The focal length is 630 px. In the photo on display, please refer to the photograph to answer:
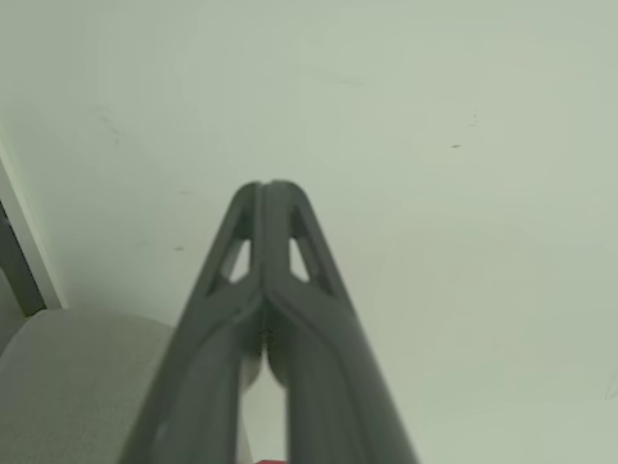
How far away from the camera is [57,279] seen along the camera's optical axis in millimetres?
791

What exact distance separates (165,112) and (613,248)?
1.735 feet

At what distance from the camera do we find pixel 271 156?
2.255 ft

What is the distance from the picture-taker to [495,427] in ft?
2.991

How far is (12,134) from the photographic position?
0.659 meters

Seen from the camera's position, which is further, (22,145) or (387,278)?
(387,278)

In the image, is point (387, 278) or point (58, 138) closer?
point (58, 138)

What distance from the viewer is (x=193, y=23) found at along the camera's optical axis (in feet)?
1.942

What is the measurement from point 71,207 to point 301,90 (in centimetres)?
31.3

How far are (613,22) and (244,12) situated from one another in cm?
35.7

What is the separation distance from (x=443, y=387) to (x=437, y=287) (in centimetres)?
16.1

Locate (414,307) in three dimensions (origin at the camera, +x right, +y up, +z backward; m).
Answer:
(0.136, -0.096, -0.818)

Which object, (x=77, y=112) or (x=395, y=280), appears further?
(x=395, y=280)

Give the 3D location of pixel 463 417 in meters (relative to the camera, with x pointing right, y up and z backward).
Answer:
(0.216, -0.258, -0.904)

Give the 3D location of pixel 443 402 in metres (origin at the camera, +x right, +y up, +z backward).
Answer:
(0.185, -0.233, -0.882)

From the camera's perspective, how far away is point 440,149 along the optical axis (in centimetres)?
68.6

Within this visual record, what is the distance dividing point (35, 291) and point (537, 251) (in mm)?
637

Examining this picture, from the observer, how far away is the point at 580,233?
728 mm

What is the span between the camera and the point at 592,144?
0.681 meters

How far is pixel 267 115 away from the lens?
65.7 cm

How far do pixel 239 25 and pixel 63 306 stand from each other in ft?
1.527
